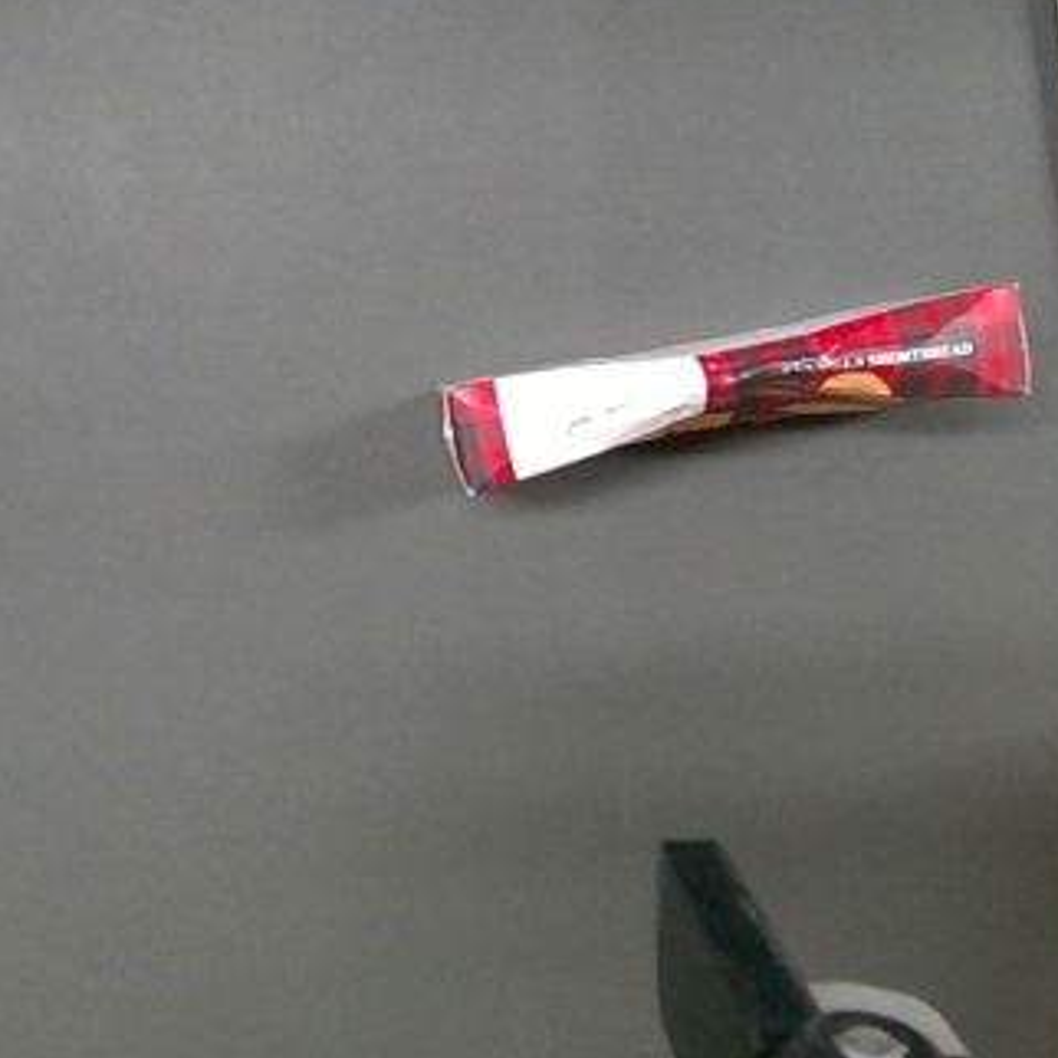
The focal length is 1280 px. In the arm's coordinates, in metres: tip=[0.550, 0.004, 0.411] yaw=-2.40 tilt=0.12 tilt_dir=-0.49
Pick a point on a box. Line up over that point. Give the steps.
Box: pixel (740, 389)
Going straight down, the gripper lands at: (373, 513)
Offset right in the picture ≈ 0.138 m
Offset up in the picture ≈ 0.055 m
Picture right, in the arm's axes = (cos(yaw), sin(yaw)) = (cos(-2.40), sin(-2.40)) = (-0.737, -0.675)
Picture up, in the arm's axes = (-sin(yaw), cos(yaw)) = (0.675, -0.737)
Move = offset right × picture right + offset up × picture up = 0.138 × (-0.737, -0.675) + 0.055 × (0.675, -0.737) = (-0.065, -0.134) m
Goal = tip + move = (0.550, 0.004) + (-0.065, -0.134) = (0.485, -0.130) m
Length of the move = √((-0.065)² + (-0.134)²) = 0.149 m
Lined up before moving (within 0.02 m)? 0.149 ≥ 0.02, so no
